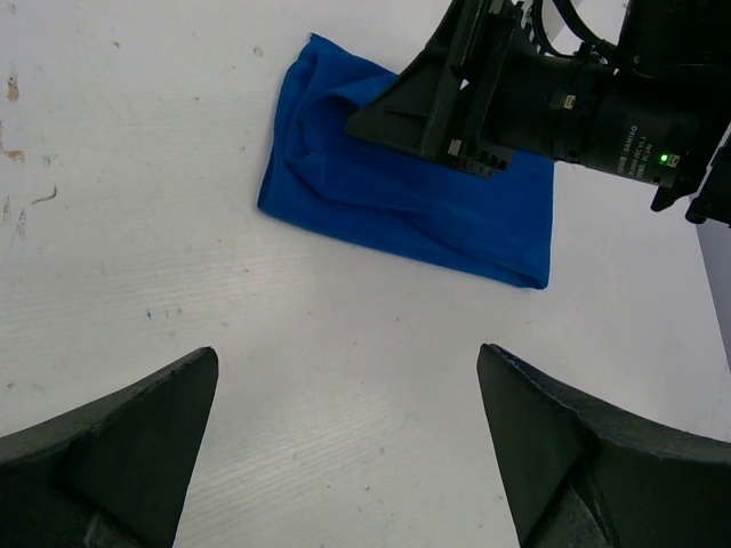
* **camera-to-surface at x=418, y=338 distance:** 38.2 cm
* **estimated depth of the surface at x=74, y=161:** 27.3 cm
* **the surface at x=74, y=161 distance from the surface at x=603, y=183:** 55.2 cm
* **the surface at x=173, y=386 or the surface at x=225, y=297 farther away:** The surface at x=225, y=297
